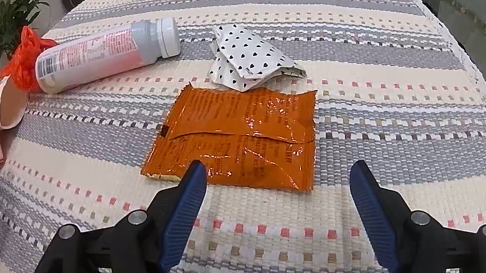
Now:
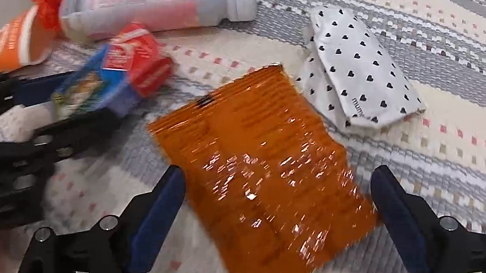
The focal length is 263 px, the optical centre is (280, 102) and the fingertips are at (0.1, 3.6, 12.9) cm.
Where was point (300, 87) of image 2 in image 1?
[213, 77]
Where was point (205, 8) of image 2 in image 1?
[144, 52]
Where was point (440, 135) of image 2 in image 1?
[323, 86]
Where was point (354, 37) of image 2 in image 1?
[243, 36]
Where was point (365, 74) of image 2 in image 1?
[251, 53]
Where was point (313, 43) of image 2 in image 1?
[219, 49]
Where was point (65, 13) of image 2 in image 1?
[40, 75]
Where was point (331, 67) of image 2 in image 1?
[230, 56]
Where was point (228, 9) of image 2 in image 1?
[161, 49]
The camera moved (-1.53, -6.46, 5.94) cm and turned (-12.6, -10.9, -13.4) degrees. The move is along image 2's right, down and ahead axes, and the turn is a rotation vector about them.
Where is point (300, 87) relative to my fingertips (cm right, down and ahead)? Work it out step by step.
In image 1: (213, 77)
Lens distortion: small
Without the rotation = (213, 77) rotated by (12.6, 10.9, 13.4) degrees = (277, 9)
Parallax in y = 9 - 87 = -78 px
Pixels from centre = 9 - 102 = -93 px
Depth = (focal length * move down - pixels from centre * move ahead) / parallax = (263 * (-6.46) - (-93) * 5.94) / (-78) = (-1698.98 - (-552.42)) / (-78) = -1146.56 / (-78) = 14.7 cm
Right of the camera = (x - centre x) * depth / focal length = (300 - 280) * 14.7 / 263 = 1.1 cm
Down from the camera = (y - centre y) * depth / focal length = (87 - 102) * 14.7 / 263 = -0.8 cm
From the fingertips = (right, down, depth) - fingertips = (1.1, -0.8, 14.7) - (0.1, 3.6, 12.9) = (1.0, -4.4, 1.8) cm
Between the fingers? no
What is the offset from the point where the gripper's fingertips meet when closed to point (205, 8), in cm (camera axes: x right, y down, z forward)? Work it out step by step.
In image 1: (144, 52)
Lens distortion: too large to triangulate
Depth ≈ 15.5 cm
Right of the camera ≈ -4.8 cm
Down from the camera ≈ -6.0 cm
From the fingertips = (right, down, depth) - fingertips = (-4.8, -6.0, 15.5) - (0.1, 3.6, 12.9) = (-4.9, -9.6, 2.6) cm
Between the fingers? no
